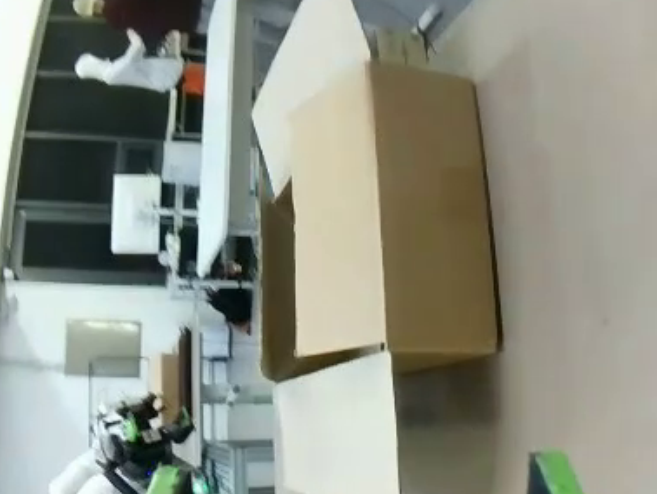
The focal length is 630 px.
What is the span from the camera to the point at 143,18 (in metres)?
4.080

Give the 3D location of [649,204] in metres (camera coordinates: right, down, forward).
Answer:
(0.194, -0.028, 0.348)

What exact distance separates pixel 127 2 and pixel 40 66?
1.835 meters

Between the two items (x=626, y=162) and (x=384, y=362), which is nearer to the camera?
(x=626, y=162)

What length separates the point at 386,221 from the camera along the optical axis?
0.475 meters

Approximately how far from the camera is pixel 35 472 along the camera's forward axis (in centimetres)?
510.4

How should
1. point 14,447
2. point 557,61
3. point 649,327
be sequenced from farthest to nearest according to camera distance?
point 14,447 > point 557,61 > point 649,327

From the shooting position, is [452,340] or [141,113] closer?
[452,340]

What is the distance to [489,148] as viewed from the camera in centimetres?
52.3

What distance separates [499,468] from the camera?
0.475 meters

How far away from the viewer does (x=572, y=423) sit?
1.309 feet

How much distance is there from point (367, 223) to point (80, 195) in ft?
18.983

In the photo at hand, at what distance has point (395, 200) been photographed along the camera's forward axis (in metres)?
0.483

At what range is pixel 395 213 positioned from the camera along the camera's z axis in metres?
0.480

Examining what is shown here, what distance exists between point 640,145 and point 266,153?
0.547 metres

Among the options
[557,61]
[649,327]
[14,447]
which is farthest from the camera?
[14,447]

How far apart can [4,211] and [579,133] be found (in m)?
5.626

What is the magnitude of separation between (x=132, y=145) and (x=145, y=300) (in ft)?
5.015

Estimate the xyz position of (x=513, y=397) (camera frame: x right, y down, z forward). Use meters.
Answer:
(0.145, 0.117, 0.469)

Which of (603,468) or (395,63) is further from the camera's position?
(395,63)

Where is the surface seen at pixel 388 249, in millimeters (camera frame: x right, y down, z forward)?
(45, 2, 469)

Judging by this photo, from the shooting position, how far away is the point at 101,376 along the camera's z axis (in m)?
5.503

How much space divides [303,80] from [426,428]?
384 mm
